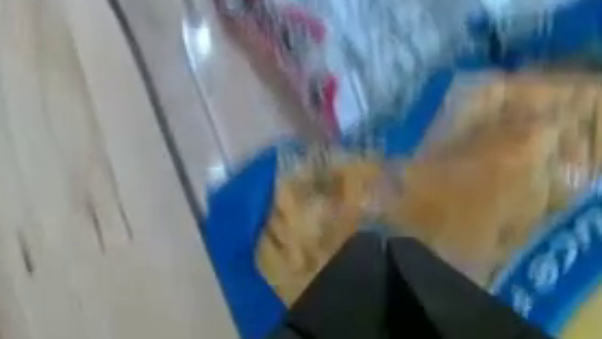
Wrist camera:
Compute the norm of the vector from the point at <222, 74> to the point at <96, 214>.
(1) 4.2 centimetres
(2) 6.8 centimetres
2
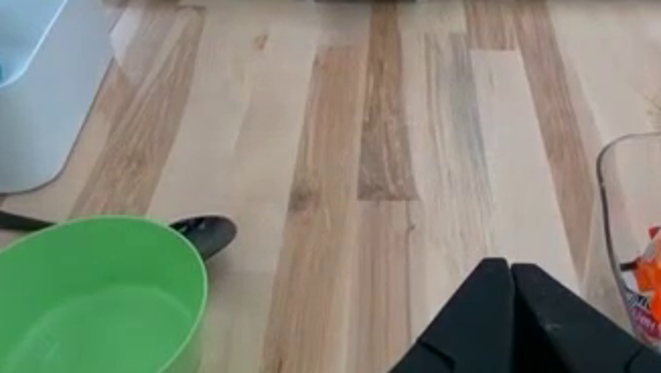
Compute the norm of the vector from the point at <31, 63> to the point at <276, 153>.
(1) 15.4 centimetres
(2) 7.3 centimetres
1
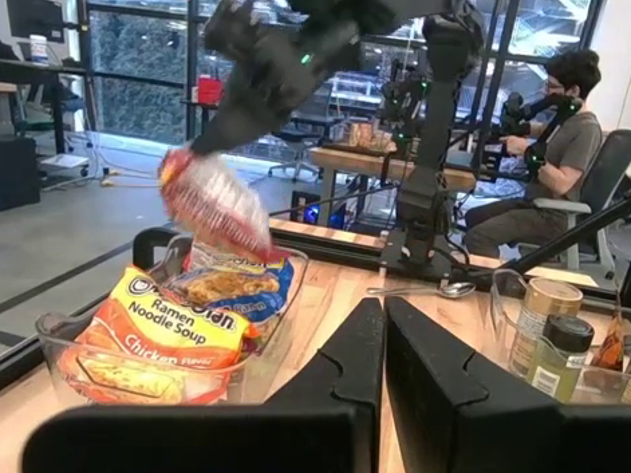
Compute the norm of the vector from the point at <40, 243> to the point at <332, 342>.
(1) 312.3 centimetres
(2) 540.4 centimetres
1
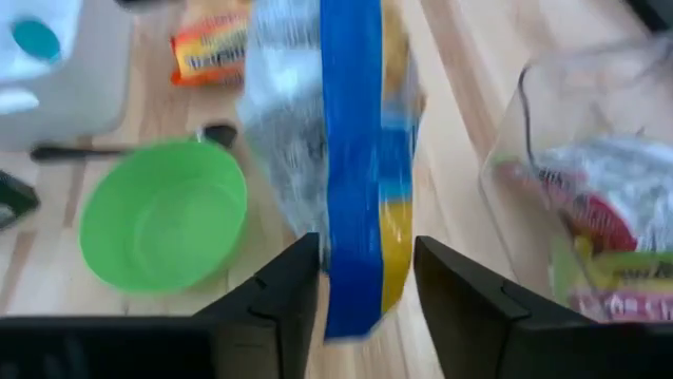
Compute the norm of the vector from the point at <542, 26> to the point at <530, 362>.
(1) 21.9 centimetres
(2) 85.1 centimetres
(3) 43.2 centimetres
3
